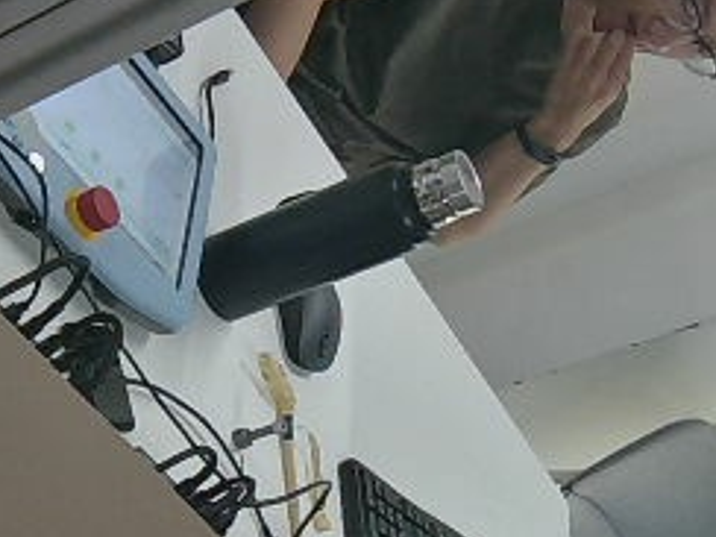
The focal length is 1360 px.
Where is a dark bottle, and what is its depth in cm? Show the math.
Position in the image: (353, 227)
Endpoints: (322, 191), (354, 273)
Size in pixels = √((354 - 322)² + (273 - 191)²) = 88 px
Actual size ≈ 6.7 cm
Distance = focal length · actual size / size in pixels = 1360 · 6.7 / 88 = 103.5 cm
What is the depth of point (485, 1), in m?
1.681
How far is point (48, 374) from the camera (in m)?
0.679
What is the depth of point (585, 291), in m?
2.492
